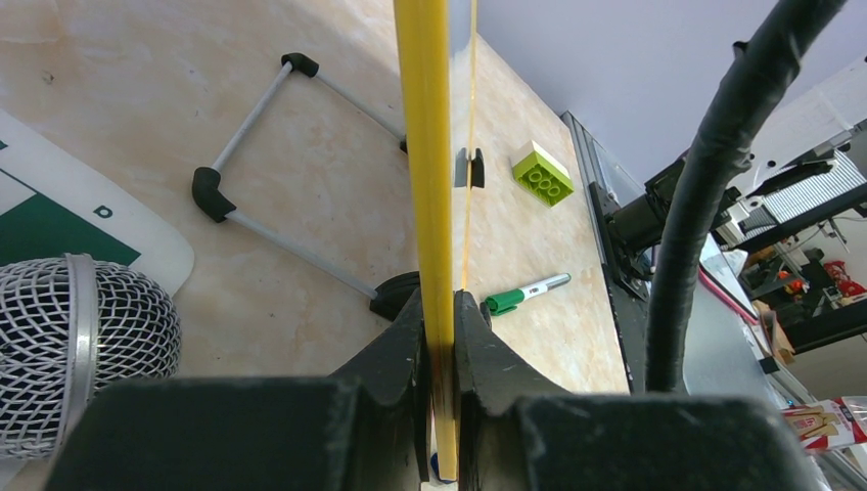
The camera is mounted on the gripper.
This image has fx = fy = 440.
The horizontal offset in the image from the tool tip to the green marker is 4.2 centimetres right.
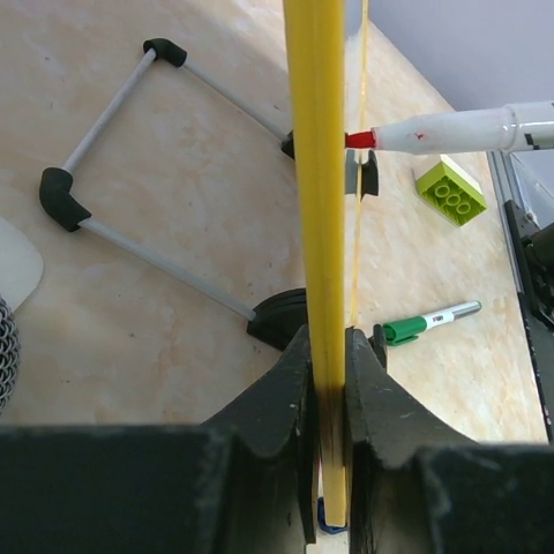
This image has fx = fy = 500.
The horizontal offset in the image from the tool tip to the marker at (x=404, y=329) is 4.5 centimetres right.
